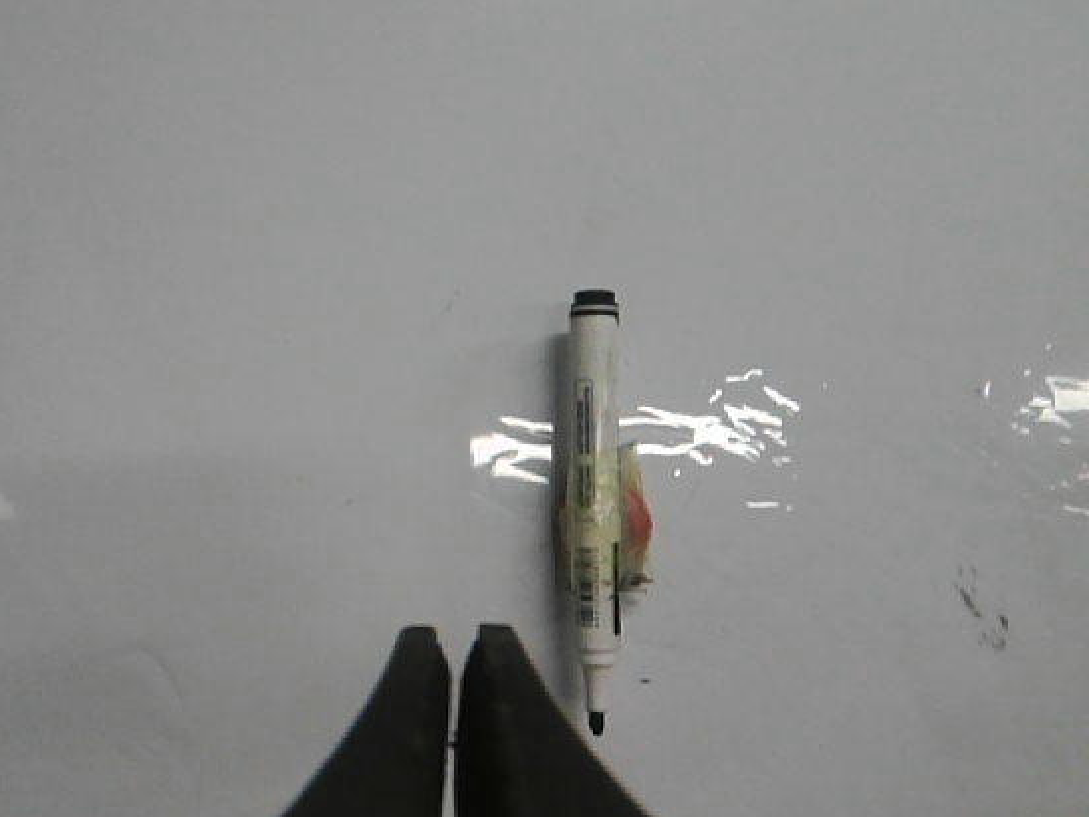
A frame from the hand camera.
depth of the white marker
29.5 cm
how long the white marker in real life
13.6 cm
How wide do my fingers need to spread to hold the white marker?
1.5 cm
